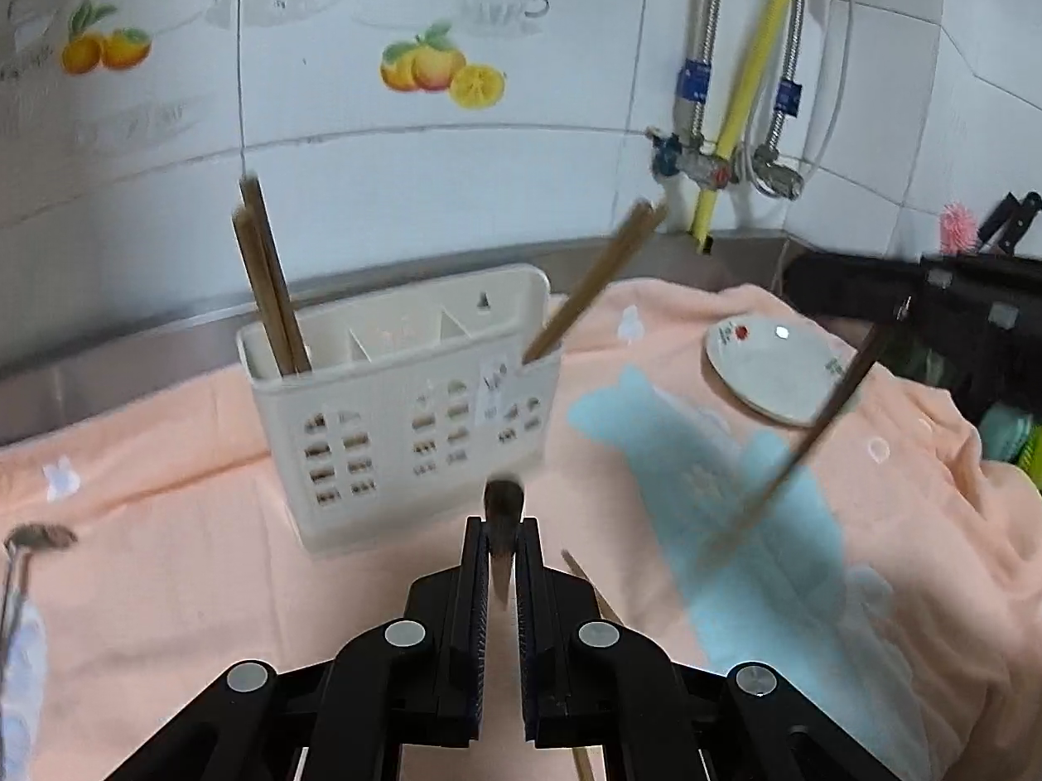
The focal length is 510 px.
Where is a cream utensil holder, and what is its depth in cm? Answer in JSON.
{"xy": [406, 431], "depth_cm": 28.0}
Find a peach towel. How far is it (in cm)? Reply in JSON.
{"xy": [166, 573], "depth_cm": 27.3}
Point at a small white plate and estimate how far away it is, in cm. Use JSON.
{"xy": [779, 366], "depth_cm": 51.4}
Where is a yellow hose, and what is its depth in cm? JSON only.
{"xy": [746, 84], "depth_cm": 39.6}
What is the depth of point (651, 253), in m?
0.492
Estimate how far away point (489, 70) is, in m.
0.327
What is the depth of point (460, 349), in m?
0.263
